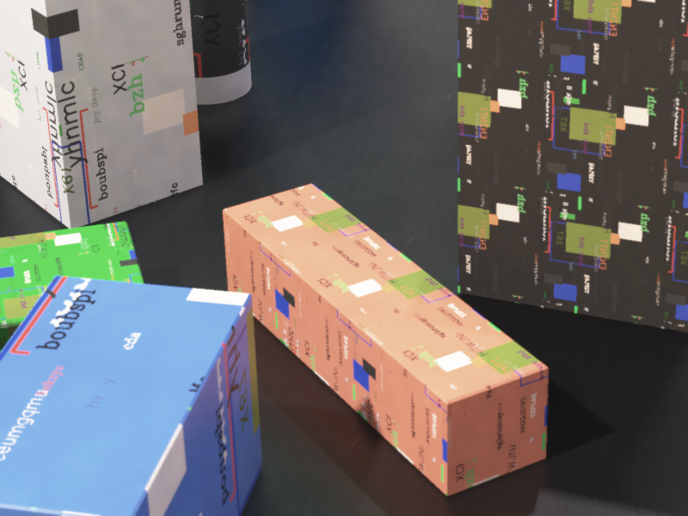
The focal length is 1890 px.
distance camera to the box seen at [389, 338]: 0.69 meters
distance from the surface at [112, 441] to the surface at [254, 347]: 0.10 meters
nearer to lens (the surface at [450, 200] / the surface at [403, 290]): the surface at [403, 290]
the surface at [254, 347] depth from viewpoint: 0.66 meters
